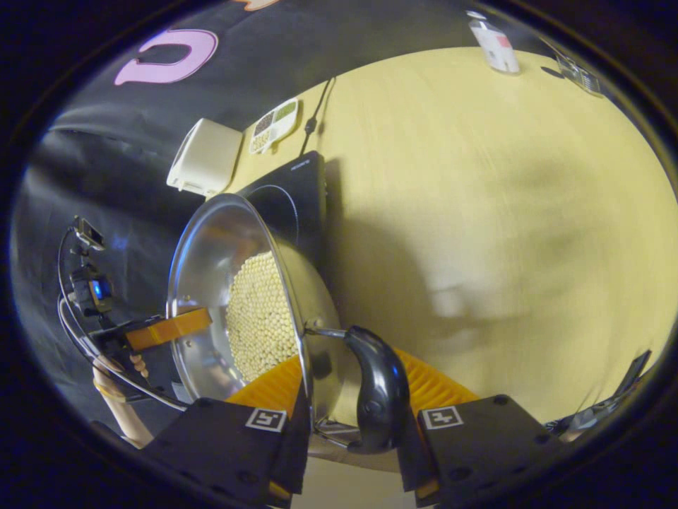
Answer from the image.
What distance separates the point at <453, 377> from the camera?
Around 196 millimetres.

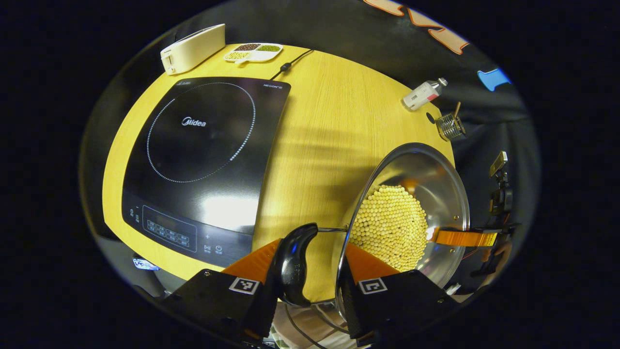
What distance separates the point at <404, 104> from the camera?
Around 357 millimetres.

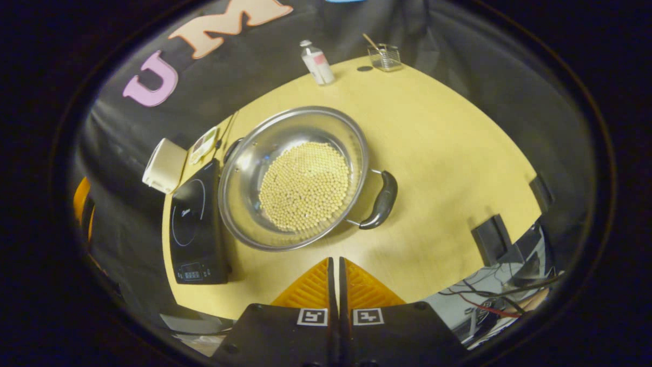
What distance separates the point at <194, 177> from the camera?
Around 386 millimetres.

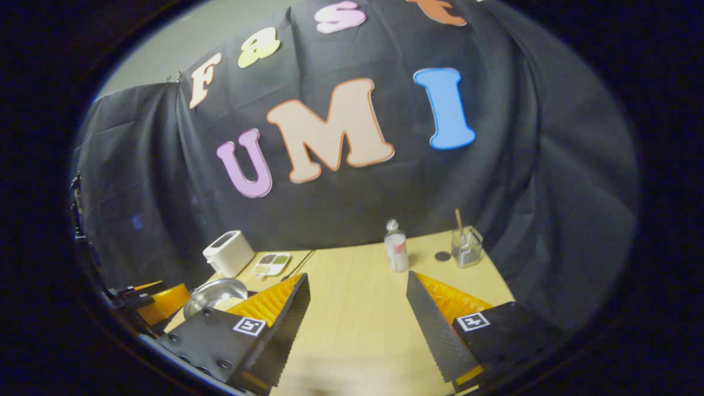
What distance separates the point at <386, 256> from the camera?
Around 620 millimetres.

